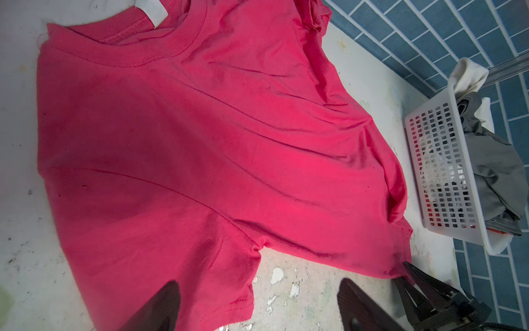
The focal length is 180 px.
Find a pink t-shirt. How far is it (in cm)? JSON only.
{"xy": [212, 151], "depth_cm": 22.0}
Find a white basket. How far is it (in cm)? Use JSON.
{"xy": [450, 206], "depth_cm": 40.3}
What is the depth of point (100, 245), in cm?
16.1
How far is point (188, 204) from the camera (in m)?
0.200
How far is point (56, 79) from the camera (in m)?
0.159
